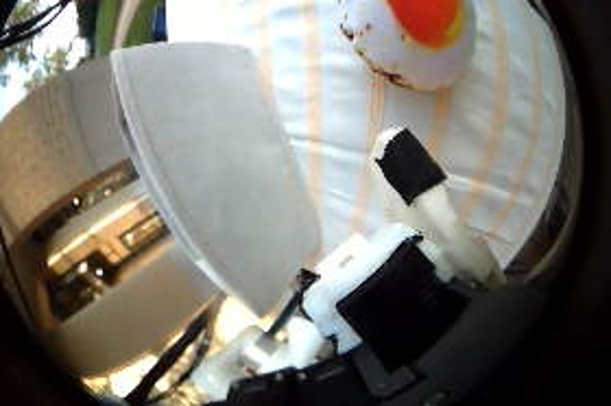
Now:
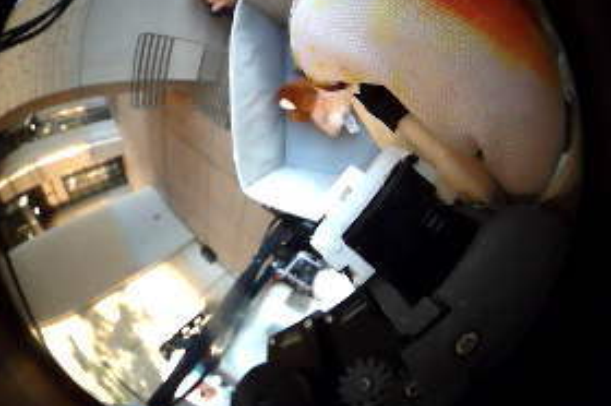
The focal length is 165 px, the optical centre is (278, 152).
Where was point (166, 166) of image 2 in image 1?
hidden
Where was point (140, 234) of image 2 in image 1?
[201, 269]
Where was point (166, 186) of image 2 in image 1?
hidden
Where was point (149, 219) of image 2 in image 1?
hidden
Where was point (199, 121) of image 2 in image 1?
hidden
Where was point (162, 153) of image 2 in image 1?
hidden
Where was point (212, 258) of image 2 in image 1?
hidden
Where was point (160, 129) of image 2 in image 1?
hidden
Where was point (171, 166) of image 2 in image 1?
hidden
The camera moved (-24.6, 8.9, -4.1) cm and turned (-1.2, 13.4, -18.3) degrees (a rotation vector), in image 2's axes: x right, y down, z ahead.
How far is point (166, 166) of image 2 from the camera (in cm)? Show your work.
Match in image 1: hidden, so can't triangulate
Depth by eye ≈ 262.7 cm
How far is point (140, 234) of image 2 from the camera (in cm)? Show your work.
Match in image 1: (201, 269)
Lens distortion: too large to triangulate
Depth by eye ≈ 239.6 cm
